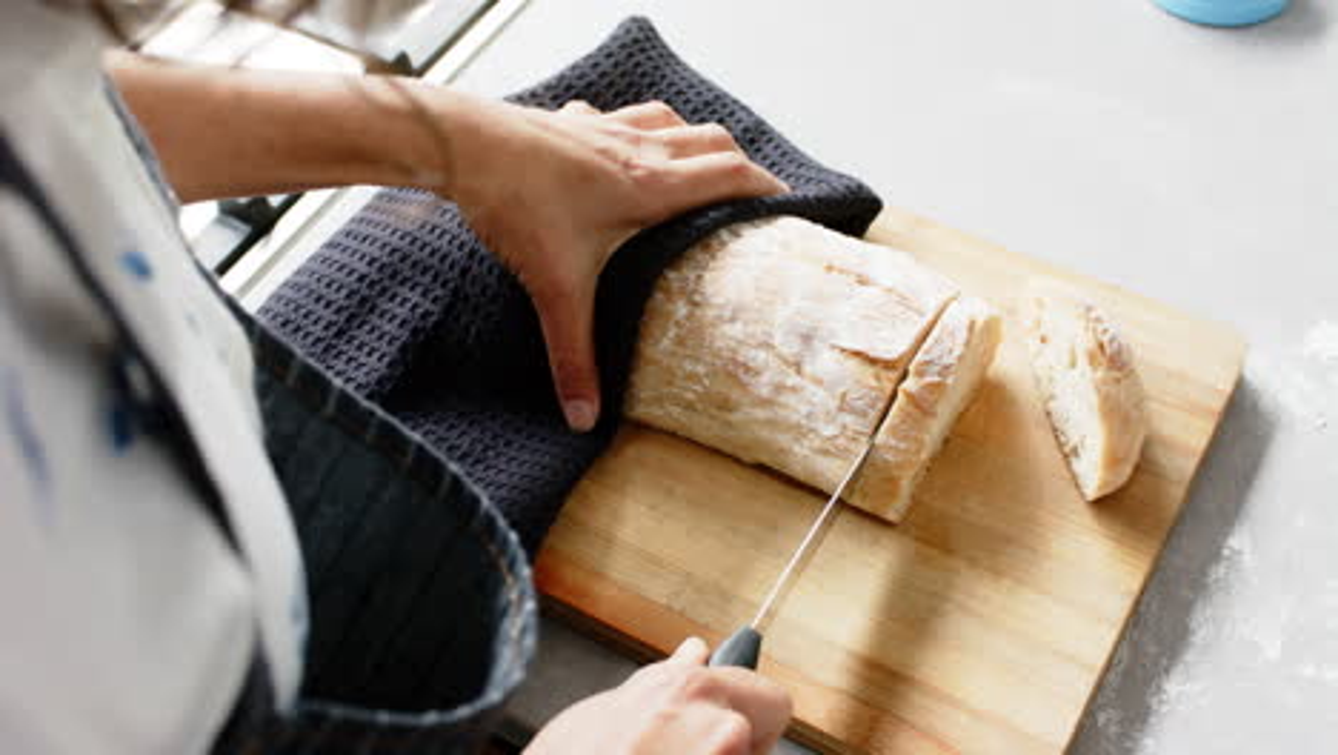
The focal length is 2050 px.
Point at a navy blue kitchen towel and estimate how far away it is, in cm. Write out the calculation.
Location: (484, 321)
Edges: (364, 396), (770, 127)
Size in pixels = sqrt((770 - 364)**2 + (396 - 127)**2) = 487 px
Physical size ~ 29.3 cm
Distance from the camera = focal length * physical size / size in pixels = 2050 * 29.3 / 487 = 123.3 cm
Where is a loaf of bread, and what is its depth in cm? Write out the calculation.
Location: (804, 353)
Edges: (641, 333), (976, 376)
Size in pixels = sqrt((976 - 641)**2 + (376 - 333)**2) = 338 px
Physical size ~ 19.9 cm
Distance from the camera = focal length * physical size / size in pixels = 2050 * 19.9 / 338 = 120.7 cm
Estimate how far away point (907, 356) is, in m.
1.183
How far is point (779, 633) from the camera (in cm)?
117.1
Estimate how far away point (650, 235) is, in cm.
122.8
